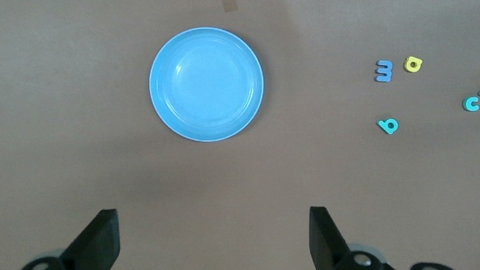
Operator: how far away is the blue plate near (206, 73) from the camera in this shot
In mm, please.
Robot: Roughly 570 mm.
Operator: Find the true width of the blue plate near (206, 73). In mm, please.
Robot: That'd be about 196 mm.
